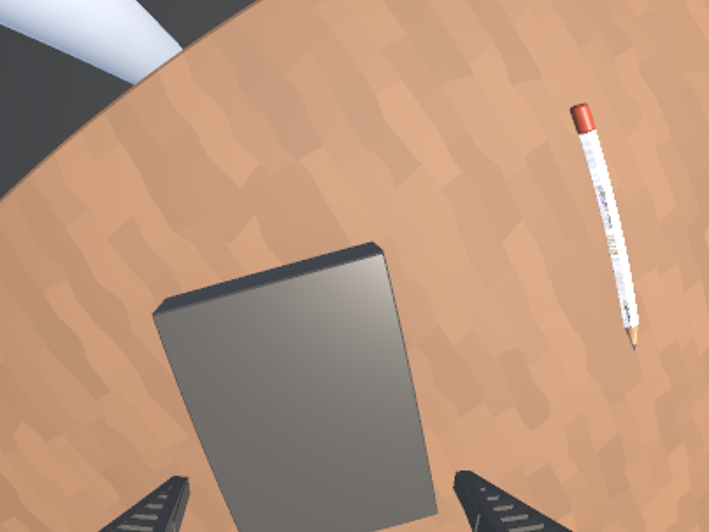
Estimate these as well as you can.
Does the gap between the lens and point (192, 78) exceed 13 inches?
no

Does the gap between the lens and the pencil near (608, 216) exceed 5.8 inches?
yes

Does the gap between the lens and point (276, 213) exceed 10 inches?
no

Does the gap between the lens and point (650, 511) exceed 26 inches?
no

